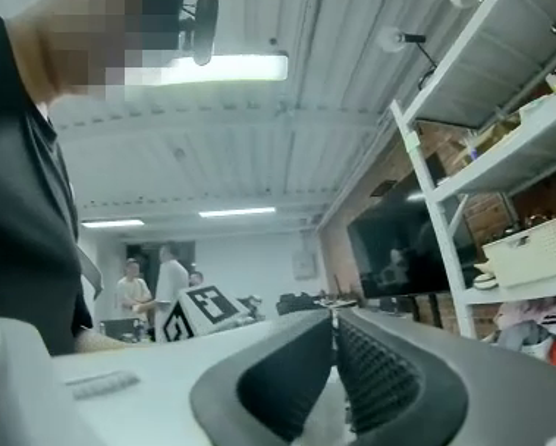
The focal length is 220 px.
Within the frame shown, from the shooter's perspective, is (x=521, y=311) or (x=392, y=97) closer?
(x=521, y=311)

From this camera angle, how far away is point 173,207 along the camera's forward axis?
3.914 m

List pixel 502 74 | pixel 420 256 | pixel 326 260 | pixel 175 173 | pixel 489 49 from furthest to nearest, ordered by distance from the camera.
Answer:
pixel 326 260 → pixel 175 173 → pixel 420 256 → pixel 502 74 → pixel 489 49

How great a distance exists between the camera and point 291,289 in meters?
4.753

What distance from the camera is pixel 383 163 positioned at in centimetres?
223.3

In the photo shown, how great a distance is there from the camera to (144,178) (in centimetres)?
316.2

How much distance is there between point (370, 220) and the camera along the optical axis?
1617 mm

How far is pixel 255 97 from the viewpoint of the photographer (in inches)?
76.75

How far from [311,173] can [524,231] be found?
321.0 cm

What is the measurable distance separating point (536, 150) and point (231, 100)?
225.6cm

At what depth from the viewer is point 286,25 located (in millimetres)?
1269

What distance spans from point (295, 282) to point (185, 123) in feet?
12.432

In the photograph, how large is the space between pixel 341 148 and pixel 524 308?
8.961 feet

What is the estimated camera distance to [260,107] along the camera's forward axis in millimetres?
2075

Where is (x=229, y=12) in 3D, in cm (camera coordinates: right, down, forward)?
(-42.1, -140.3, 116.5)

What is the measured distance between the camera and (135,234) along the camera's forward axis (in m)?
4.714

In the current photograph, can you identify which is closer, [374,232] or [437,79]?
[437,79]

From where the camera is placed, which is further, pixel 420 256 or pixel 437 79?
pixel 420 256

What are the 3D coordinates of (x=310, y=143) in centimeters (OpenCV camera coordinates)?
(38.6, -102.2, 269.4)

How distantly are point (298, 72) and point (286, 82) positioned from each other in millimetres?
152

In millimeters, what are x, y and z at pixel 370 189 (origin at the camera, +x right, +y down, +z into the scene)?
(1172, -418, 2633)

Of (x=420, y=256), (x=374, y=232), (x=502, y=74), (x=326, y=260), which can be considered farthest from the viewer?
(x=326, y=260)

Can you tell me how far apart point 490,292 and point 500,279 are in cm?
8.6
